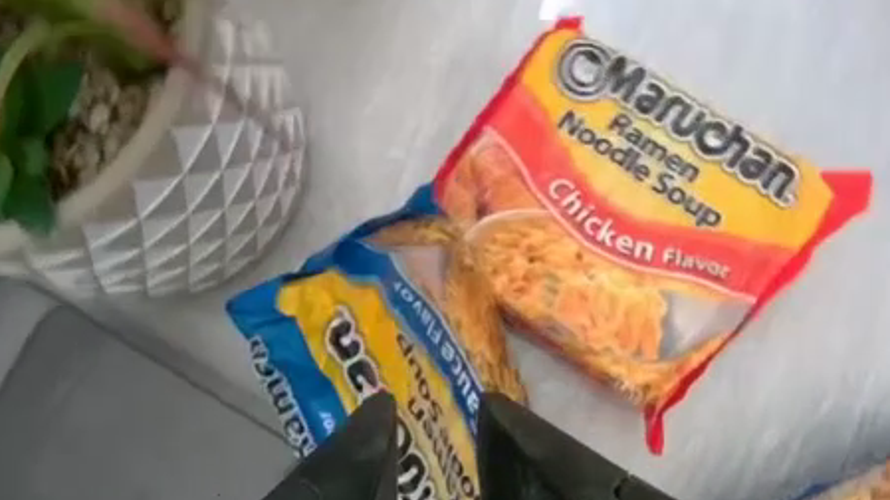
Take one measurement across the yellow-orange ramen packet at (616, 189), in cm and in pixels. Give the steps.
True size ≈ 12.3 cm
Edges: (500, 91), (757, 308)
Apparent size = √((757 − 500)² + (308 − 91)²) = 336 px
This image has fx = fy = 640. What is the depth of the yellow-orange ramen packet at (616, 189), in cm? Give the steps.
Distance from the camera = focal length × true size ÷ apparent size = 640 × 12.3 ÷ 336 = 23.4 cm
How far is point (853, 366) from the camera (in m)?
0.250
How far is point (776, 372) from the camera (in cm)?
25.3
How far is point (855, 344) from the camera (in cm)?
25.0
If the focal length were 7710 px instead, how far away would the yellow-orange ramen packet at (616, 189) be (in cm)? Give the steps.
Distance from the camera = focal length × true size ÷ apparent size = 7710 × 12.3 ÷ 336 = 282.2 cm
